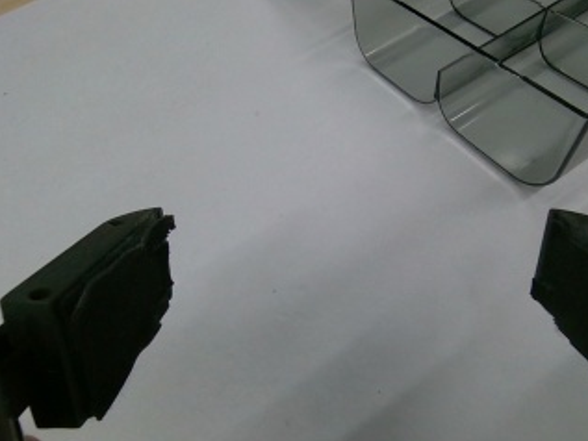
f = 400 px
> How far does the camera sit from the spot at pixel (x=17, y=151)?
22.9 centimeters
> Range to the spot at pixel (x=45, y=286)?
6.7 centimeters
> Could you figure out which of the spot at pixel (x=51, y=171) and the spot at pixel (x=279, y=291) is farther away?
The spot at pixel (x=51, y=171)
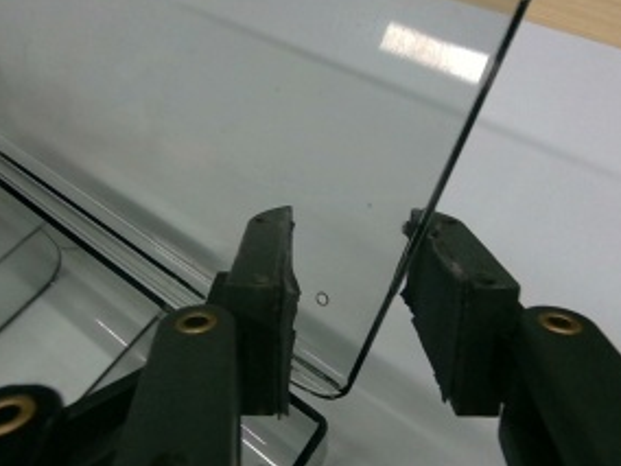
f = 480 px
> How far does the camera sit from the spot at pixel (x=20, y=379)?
16.0 centimeters
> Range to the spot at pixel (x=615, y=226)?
17.7 centimeters
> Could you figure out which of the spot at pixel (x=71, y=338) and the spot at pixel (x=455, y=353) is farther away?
The spot at pixel (x=71, y=338)
